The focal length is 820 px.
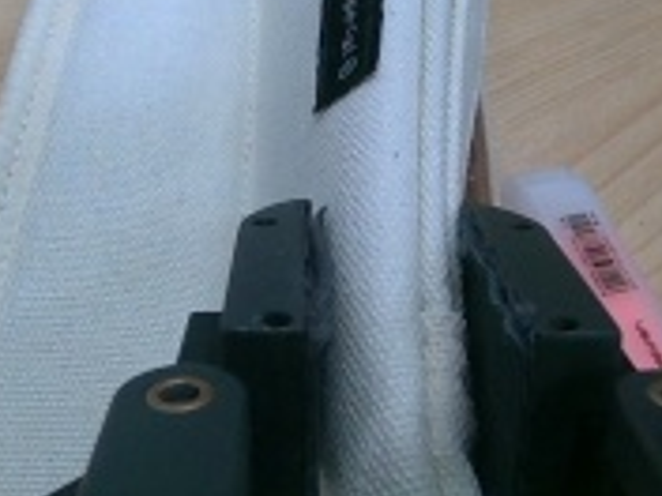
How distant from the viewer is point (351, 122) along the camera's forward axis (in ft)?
0.42

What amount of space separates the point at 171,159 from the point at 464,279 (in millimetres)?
106

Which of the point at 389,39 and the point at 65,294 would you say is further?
the point at 65,294

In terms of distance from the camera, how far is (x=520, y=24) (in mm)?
260

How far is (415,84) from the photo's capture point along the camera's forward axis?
0.414 feet

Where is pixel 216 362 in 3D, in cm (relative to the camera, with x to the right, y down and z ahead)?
(-1.2, 1.2, 8.7)

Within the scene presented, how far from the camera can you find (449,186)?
0.12 meters

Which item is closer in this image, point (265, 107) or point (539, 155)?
point (265, 107)

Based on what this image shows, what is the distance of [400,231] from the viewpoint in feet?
0.35

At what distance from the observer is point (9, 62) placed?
20.8cm

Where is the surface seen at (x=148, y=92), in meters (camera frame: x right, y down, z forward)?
(-0.044, -0.037, 0.199)

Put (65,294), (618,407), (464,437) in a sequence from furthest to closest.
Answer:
(65,294) > (464,437) > (618,407)

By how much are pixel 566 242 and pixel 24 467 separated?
12.9cm

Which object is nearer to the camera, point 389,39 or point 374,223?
point 374,223

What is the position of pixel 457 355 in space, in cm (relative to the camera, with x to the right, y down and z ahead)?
(1.5, 1.3, 9.9)

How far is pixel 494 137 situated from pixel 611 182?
3.5cm

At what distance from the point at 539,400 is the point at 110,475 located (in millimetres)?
41

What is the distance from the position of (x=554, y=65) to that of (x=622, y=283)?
0.09 meters

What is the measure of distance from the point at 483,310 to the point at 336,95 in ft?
0.18

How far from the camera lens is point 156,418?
71 millimetres

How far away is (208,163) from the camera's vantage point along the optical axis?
192 millimetres

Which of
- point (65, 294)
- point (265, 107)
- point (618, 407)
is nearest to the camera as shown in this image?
point (618, 407)

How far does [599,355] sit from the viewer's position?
0.260 ft
